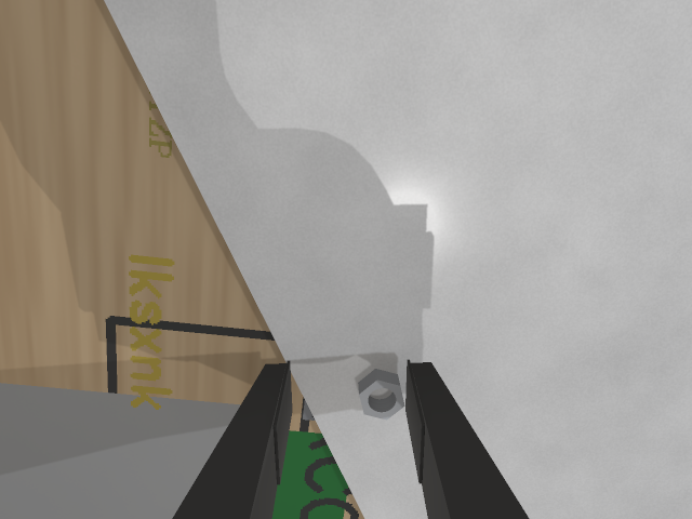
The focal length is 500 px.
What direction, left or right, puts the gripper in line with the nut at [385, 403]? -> Going by the photo, right.
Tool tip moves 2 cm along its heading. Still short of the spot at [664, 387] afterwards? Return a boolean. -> False
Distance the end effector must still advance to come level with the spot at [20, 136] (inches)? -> Still 0.2 in.
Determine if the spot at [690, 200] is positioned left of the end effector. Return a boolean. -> False
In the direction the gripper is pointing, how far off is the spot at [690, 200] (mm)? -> Looks like 8 mm.
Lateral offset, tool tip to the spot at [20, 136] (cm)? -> About 8.8 cm left.
